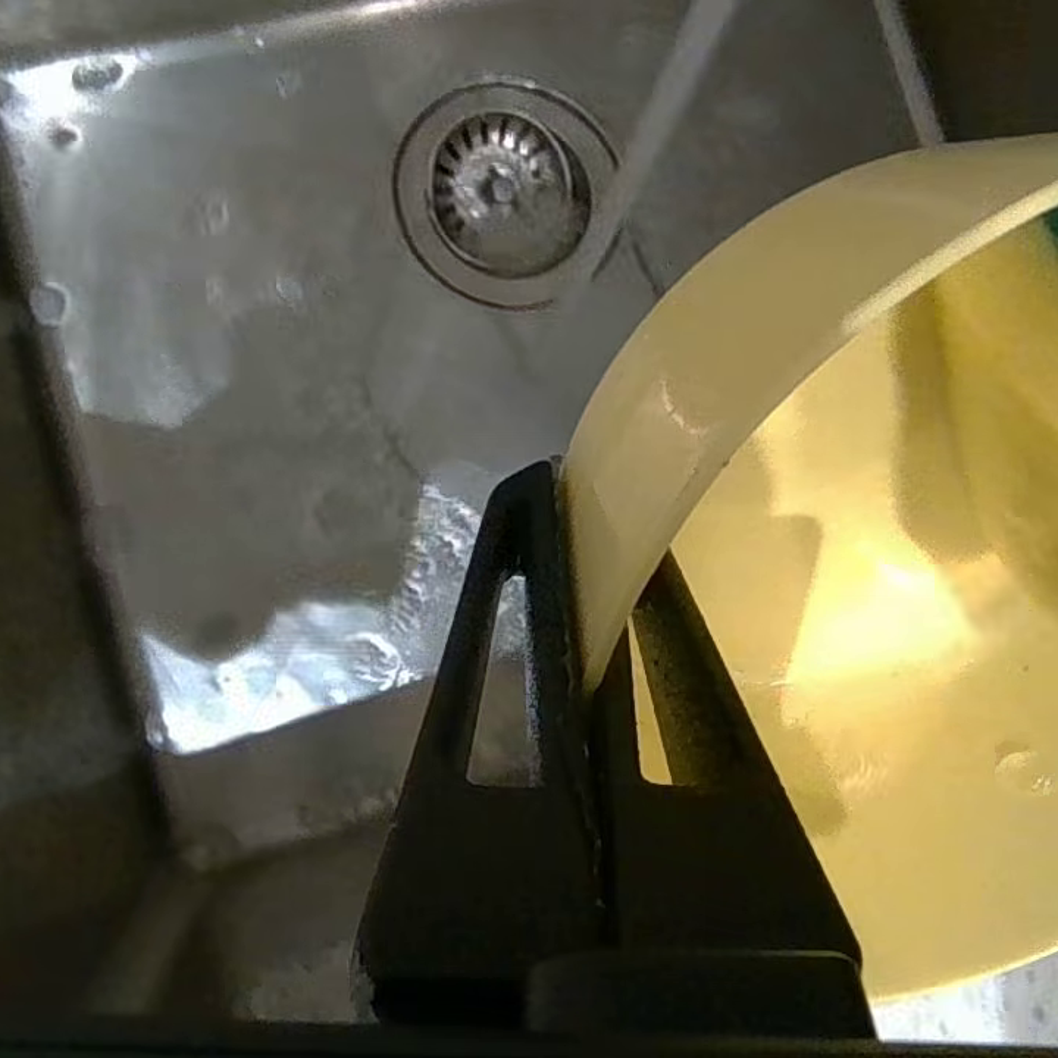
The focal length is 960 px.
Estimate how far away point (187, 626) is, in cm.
44.1
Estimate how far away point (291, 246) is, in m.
0.466
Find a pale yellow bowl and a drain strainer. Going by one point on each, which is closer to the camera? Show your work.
Pale yellow bowl: pixel (1029, 781), depth ≈ 16.0 cm
Drain strainer: pixel (506, 159), depth ≈ 48.6 cm
Comparison: 16.0 < 48.6
Answer: pale yellow bowl
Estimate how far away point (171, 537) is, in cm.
44.4
